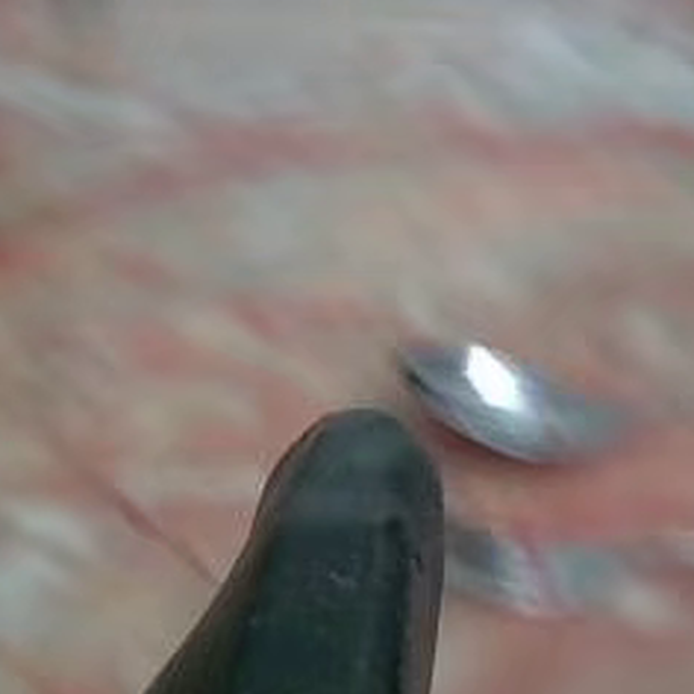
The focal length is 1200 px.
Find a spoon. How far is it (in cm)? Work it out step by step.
Pixel: (486, 395)
Edge pixels: (402, 356), (598, 450)
Apparent span = √((598 − 402)² + (450 − 356)²) = 217 px
Real span ≈ 5.7 cm
Depth = focal length × real span ÷ apparent span = 1200 × 5.7 ÷ 217 = 31.5 cm
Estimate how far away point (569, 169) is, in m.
0.49
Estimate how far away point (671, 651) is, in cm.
25.5
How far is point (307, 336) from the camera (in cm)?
35.5
